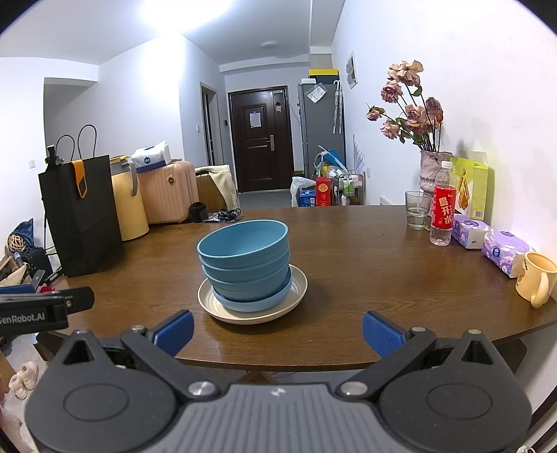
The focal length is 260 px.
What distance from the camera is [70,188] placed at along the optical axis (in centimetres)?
51.7

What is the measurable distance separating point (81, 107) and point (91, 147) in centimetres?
74.8

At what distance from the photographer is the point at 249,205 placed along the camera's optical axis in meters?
4.474

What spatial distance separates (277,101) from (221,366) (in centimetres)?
533.2

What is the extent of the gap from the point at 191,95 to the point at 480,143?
11.730ft

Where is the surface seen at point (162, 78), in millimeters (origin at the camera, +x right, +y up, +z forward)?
(-1490, 2186, 2491)

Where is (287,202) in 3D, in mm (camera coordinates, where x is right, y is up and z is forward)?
(120, 802, 4306)

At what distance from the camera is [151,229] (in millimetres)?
948

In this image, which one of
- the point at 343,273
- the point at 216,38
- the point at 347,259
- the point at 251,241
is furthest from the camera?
the point at 216,38

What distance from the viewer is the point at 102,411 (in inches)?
1.53

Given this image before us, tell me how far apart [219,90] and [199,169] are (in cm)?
412.3

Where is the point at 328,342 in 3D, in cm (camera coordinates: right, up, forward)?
(7.0, -13.2, 35.3)

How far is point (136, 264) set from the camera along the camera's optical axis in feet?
2.164

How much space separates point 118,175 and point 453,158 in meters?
1.169

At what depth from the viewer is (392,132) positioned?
80.0cm

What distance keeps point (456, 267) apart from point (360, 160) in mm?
2135

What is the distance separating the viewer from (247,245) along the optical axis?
0.482m

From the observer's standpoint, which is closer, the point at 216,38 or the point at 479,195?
the point at 479,195

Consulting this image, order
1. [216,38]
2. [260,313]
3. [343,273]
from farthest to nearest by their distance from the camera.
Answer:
[216,38]
[343,273]
[260,313]

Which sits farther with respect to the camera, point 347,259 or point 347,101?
point 347,101

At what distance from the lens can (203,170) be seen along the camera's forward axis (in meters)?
1.186

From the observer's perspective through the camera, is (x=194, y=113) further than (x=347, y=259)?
Yes

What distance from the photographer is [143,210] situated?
2.909ft
